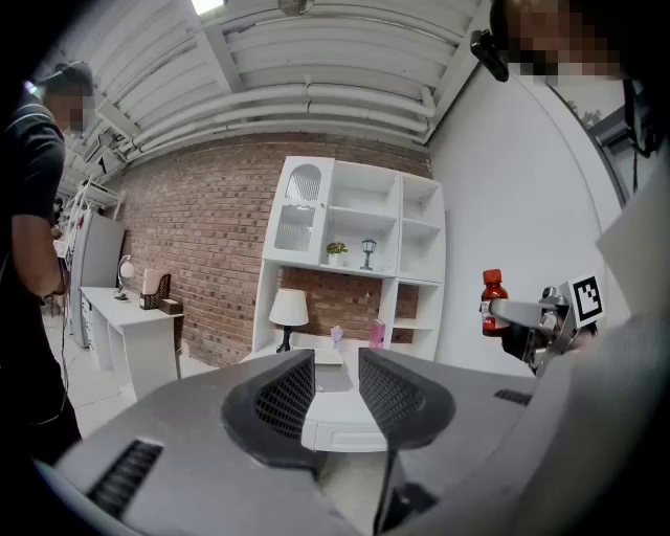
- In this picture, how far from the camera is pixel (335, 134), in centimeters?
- Estimated at 123.5 cm.
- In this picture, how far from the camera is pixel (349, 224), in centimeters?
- Estimated at 99.6 cm.
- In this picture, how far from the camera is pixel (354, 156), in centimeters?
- Estimated at 120.9 cm.
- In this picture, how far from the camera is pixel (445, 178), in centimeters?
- Estimated at 104.4 cm.
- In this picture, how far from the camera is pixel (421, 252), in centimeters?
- Estimated at 102.3 cm.
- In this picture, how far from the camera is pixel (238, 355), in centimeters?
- Estimated at 100.8 cm.
